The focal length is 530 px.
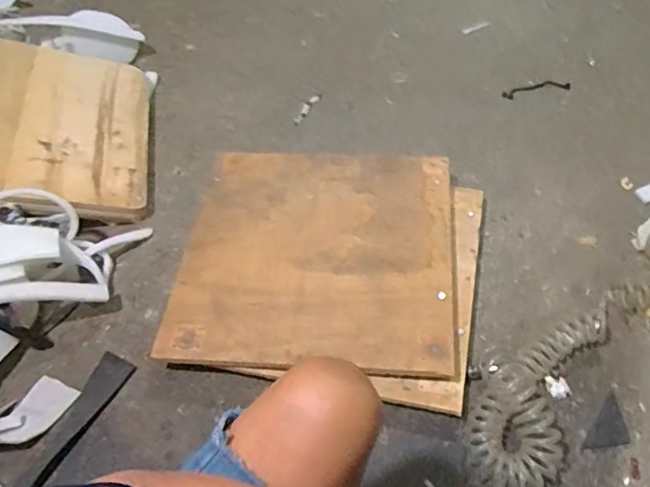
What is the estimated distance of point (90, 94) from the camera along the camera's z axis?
1249mm

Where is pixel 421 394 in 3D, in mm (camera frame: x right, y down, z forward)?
(155, 239, 824)

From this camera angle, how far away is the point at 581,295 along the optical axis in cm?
94.2

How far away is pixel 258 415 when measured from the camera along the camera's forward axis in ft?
1.444

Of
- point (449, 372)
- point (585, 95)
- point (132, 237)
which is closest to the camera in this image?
point (449, 372)

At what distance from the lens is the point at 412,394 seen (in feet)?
2.699

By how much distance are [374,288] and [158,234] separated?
469 mm

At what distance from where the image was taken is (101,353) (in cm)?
96.2

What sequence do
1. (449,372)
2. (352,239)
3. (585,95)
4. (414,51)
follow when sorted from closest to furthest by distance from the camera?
(449,372) < (352,239) < (585,95) < (414,51)

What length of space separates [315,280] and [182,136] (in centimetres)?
55.3

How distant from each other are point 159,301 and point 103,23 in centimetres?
81.1

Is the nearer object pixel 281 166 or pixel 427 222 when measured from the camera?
pixel 427 222

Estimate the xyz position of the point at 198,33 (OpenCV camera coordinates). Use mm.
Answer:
(-354, -596, 1545)

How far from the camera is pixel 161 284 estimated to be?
1035 mm

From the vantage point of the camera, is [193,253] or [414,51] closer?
[193,253]

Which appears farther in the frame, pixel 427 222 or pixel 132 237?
pixel 132 237

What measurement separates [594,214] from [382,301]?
522 millimetres

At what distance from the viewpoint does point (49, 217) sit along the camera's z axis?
3.287ft

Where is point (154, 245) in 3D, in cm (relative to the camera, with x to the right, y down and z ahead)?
(-33.6, 0.3, 108.9)

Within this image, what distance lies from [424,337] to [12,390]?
0.690 metres

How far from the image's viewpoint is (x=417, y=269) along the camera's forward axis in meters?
0.908

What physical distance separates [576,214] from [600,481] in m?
0.536

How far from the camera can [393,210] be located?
1.002 metres
